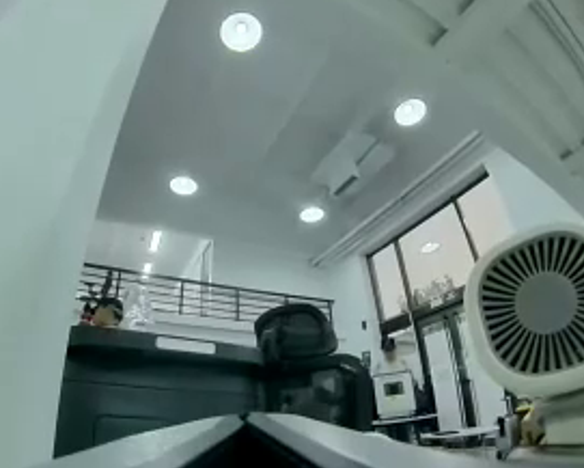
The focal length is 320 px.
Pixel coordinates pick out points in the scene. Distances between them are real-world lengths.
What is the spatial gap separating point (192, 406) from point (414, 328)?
605.7cm

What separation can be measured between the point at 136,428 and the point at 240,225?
6.389 m

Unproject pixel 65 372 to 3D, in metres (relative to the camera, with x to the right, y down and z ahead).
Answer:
(-0.427, 0.265, 0.495)

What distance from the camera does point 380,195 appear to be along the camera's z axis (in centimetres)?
656.5

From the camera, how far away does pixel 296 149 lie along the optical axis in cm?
559.2

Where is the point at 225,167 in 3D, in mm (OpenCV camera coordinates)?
(-1157, -1199, 5636)

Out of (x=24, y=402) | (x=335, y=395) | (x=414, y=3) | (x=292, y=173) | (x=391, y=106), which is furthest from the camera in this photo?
(x=292, y=173)

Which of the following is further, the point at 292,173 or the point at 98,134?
the point at 292,173

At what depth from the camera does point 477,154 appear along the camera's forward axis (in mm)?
5250

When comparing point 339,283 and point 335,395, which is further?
point 339,283

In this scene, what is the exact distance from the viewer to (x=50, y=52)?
338 millimetres

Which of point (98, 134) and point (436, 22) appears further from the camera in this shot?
point (436, 22)

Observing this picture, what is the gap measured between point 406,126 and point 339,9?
4494 mm

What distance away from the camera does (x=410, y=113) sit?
16.692 feet

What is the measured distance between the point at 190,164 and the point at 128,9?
17.283 ft

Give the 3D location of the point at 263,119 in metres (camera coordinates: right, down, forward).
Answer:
(-0.408, -1.813, 5.039)

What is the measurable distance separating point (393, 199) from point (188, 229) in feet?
13.671

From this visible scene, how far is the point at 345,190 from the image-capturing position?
621.6 cm

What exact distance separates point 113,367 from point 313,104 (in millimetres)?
4987

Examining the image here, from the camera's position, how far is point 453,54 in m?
1.669

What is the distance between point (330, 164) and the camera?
5820 mm

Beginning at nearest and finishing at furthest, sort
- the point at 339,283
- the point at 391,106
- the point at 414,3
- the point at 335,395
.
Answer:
the point at 335,395
the point at 414,3
the point at 391,106
the point at 339,283

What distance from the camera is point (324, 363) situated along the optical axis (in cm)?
86.1
